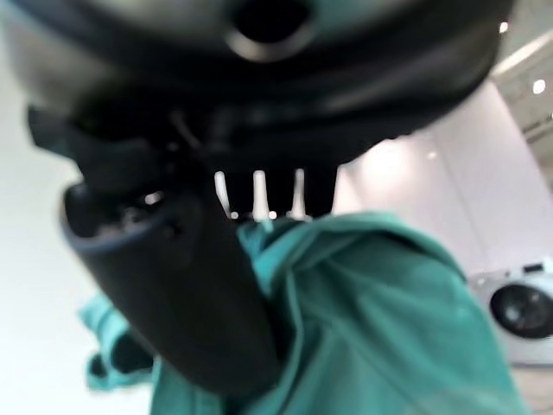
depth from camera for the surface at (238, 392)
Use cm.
8.1 centimetres
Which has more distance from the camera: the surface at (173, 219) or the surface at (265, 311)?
The surface at (265, 311)
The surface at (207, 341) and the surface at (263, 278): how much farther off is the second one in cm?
2.0 centimetres
